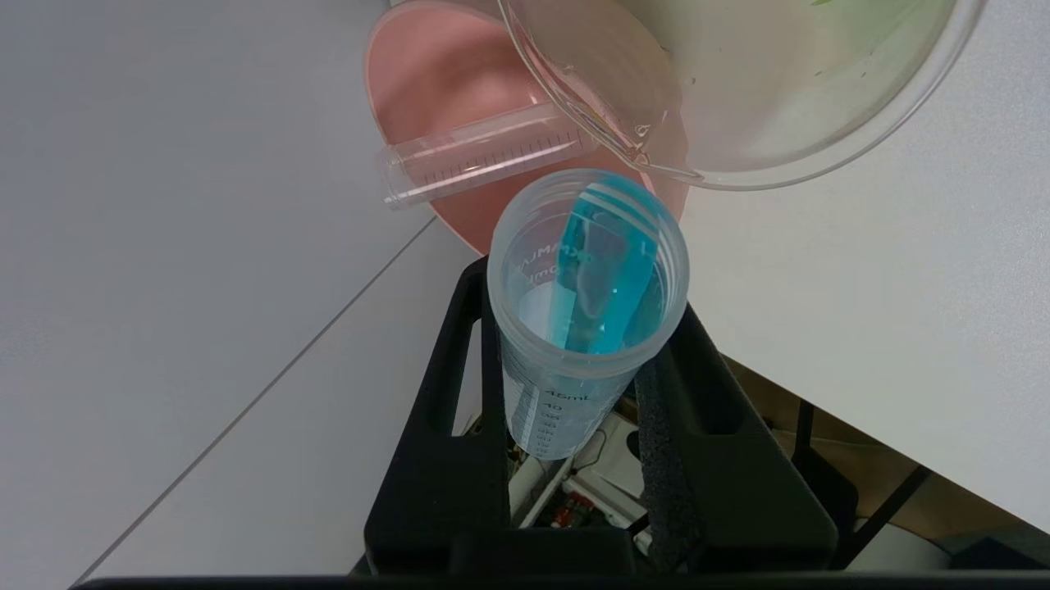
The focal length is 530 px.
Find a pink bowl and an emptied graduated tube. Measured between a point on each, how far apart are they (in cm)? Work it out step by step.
Pink bowl: at (427, 82), depth ≈ 24.9 cm
Emptied graduated tube: at (484, 159), depth ≈ 24.7 cm
Gap in the image plane ≈ 4.6 cm
Depth gap = 24.9 - 24.7 = 0.2 cm
Total distance = √(gap in the image plane² + depth gap²) = √(4.6² + 0.2²) = 4.6 cm
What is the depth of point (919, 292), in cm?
23.1
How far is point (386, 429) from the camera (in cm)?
56.4
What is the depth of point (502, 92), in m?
0.268
